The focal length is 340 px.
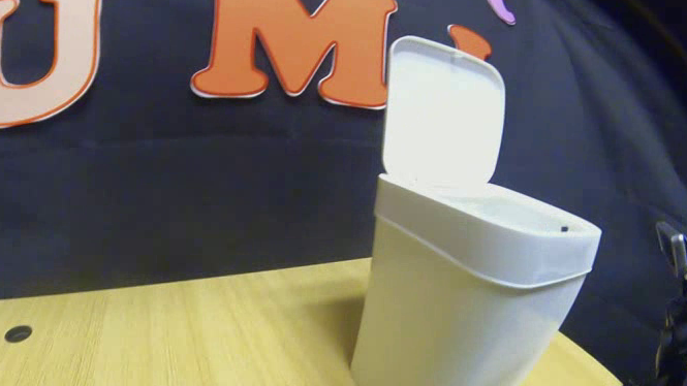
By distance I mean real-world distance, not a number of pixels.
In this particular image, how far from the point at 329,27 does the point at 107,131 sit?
0.43 meters

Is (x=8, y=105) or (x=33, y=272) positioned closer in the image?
(x=8, y=105)

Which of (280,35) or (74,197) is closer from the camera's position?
(74,197)

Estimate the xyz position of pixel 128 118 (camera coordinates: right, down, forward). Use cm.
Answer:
(-30.8, -15.0, 41.5)

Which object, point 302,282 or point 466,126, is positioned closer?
point 466,126

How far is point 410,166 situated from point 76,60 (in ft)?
1.62

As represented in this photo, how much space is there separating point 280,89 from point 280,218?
27.3 centimetres

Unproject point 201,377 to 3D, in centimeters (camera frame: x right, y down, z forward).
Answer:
(-17.7, 28.2, 34.4)

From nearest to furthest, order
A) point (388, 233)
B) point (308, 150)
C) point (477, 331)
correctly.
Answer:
point (477, 331) → point (388, 233) → point (308, 150)

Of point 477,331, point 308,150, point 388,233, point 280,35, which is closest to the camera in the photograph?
point 477,331

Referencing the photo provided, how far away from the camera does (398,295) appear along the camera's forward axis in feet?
1.14

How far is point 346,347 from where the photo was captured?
0.49m

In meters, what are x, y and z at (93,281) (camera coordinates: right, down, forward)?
(-0.451, 0.170, 0.447)

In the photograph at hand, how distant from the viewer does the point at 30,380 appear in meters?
0.21

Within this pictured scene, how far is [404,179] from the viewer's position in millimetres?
403

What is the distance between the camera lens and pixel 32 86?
0.31m

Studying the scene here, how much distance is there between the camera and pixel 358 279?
2.347 feet

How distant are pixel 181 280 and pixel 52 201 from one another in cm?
30.2

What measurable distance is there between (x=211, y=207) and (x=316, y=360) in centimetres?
34.2

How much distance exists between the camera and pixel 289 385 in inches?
14.64

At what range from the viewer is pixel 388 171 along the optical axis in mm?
397

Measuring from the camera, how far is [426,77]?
379 mm

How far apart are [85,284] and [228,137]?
0.41 metres
